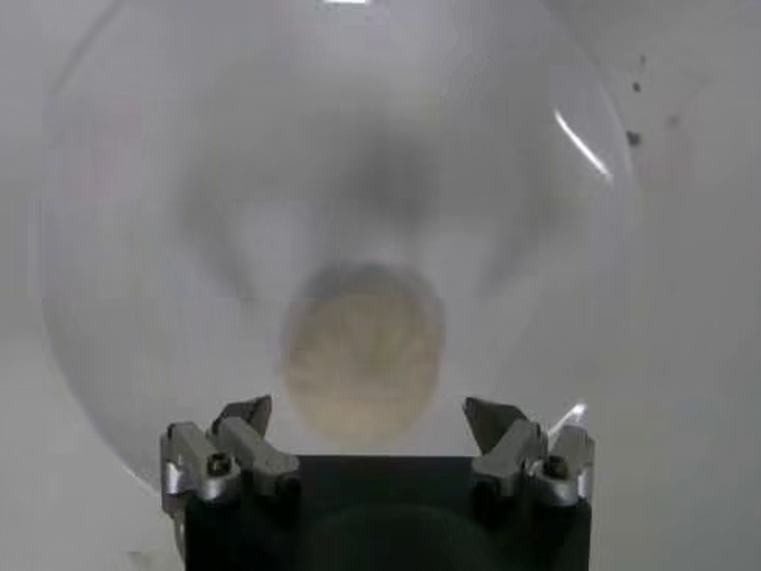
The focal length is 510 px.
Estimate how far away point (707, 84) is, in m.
0.305
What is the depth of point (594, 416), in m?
0.308
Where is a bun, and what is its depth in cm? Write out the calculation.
Pixel: (364, 349)
Opposite edges: (363, 264), (363, 444)
Span in pixels = 444 − 264 = 180 px
Real span ≈ 10.1 cm
Distance = focal length × real span ÷ span in pixels = 510 × 10.1 ÷ 180 = 28.6 cm
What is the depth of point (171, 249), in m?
0.260
